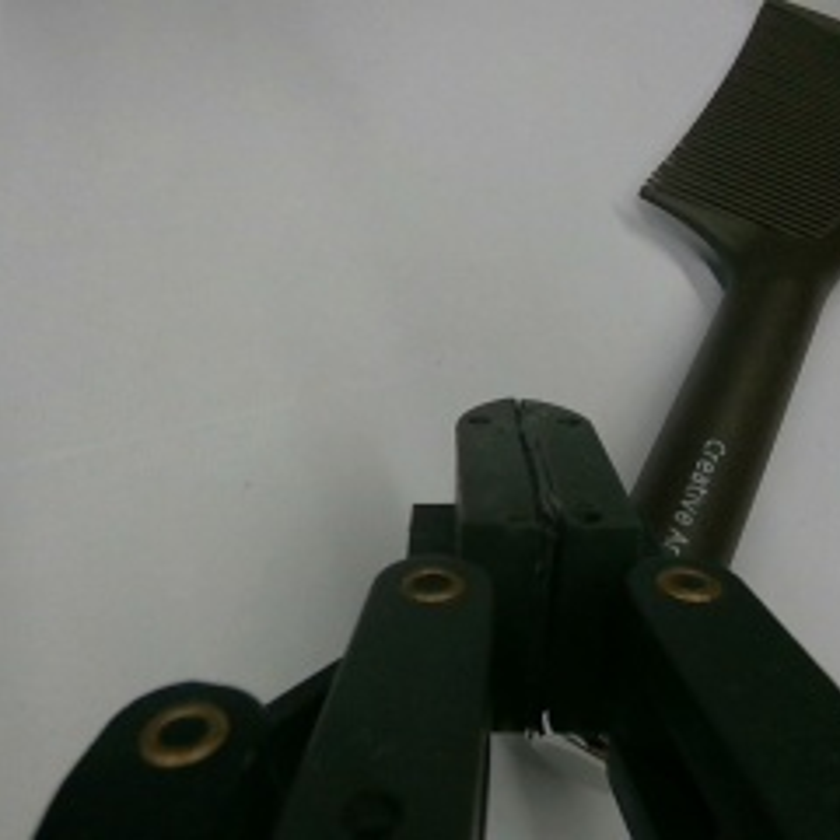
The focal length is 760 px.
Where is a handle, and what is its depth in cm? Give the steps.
Location: (715, 442)
Opposite edges: (680, 393), (779, 429)
Apparent span = √((779 − 680)² + (429 − 393)²) = 105 px
Actual span ≈ 1.8 cm
Distance from the camera = focal length × actual span ÷ apparent span = 760 × 1.8 ÷ 105 = 13.0 cm
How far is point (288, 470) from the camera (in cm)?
13.4
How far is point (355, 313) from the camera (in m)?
0.15
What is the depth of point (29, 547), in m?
0.12
